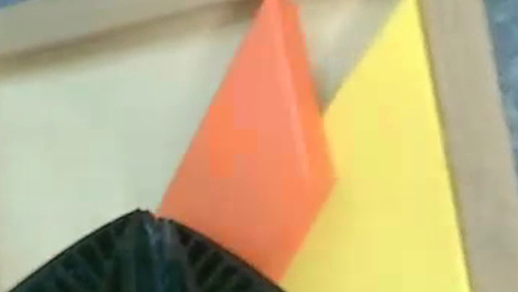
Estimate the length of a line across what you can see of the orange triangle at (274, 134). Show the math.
Real size: about 2.5 cm
Edge pixels: (211, 103), (330, 163)
Size in pixels = sqrt((330 - 211)^2 + (163 - 103)^2) = 133 px
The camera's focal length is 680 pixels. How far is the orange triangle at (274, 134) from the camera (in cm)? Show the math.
Distance from the camera = focal length * real size / size in pixels = 680 * 2.5 / 133 = 12.8 cm
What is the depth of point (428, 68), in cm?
12.4
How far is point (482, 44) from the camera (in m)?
0.120
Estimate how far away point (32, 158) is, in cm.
16.4
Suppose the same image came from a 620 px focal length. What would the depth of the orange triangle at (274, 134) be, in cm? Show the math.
Distance from the camera = focal length * real size / size in pixels = 620 * 2.5 / 133 = 11.7 cm
